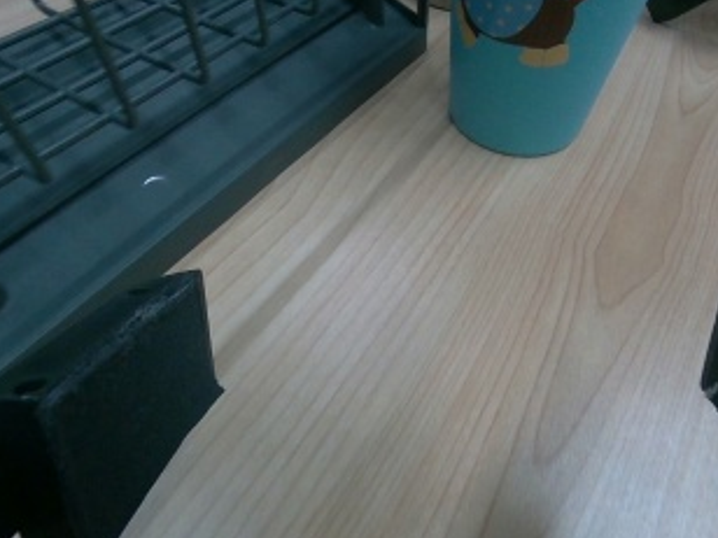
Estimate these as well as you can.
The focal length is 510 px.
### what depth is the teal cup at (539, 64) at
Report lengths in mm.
About 168 millimeters from the camera.

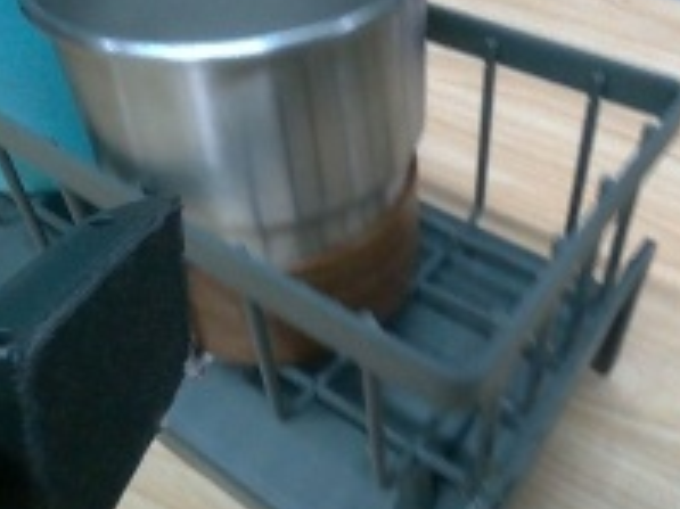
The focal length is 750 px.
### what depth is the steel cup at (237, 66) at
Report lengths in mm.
About 117 millimeters from the camera.

